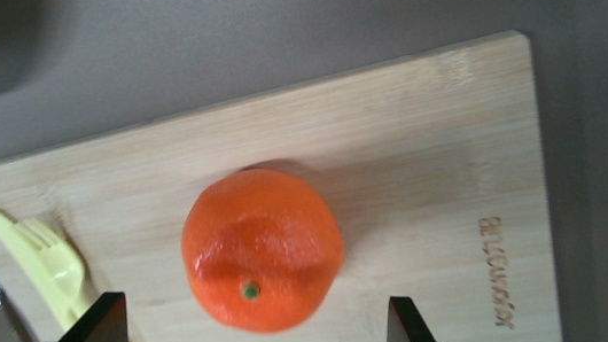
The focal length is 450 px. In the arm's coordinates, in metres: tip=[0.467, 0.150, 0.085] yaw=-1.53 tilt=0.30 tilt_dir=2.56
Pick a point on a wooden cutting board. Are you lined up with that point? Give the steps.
Wooden cutting board: pixel (421, 153)
Going straight down, the gripper lands at: (271, 283)
Gap right in the image ~ 0.064 m
Gap up in the image ~ 0.040 m
Image right, in the arm's axes = (cos(yaw), sin(yaw)) = (cos(-1.53), sin(-1.53)) = (0.041, -0.999)
Image up, in the arm's axes = (-sin(yaw), cos(yaw)) = (0.999, 0.041)
Move = gap right * image right + gap up * image up = 0.064 * (0.041, -0.999) + 0.040 * (0.999, 0.041) = (0.043, -0.062) m
Target = tip + move = (0.467, 0.150) + (0.043, -0.062) = (0.510, 0.088) m
Length of the move = sqrt(0.043**2 + (-0.062)**2) = 0.075 m
Lined up (within 0.02 m)? 0.075 >= 0.02, so no
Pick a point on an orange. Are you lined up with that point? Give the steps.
Orange: pixel (263, 245)
Going straight down, the gripper lands at: (271, 283)
Gap right in the image ~ -0.003 m
Gap up in the image ~ 0.016 m
Image right, in the arm's axes = (cos(yaw), sin(yaw)) = (cos(-1.53), sin(-1.53)) = (0.041, -0.999)
Image up, in the arm's axes = (-sin(yaw), cos(yaw)) = (0.999, 0.041)
Move = gap right * image right + gap up * image up = -0.003 * (0.041, -0.999) + 0.016 * (0.999, 0.041) = (0.016, 0.004) m
Target = tip + move = (0.467, 0.150) + (0.016, 0.004) = (0.483, 0.154) m
Length of the move = sqrt(0.016**2 + 0.004**2) = 0.016 m
Lined up (within 0.02 m)? 0.016 < 0.02, so yes
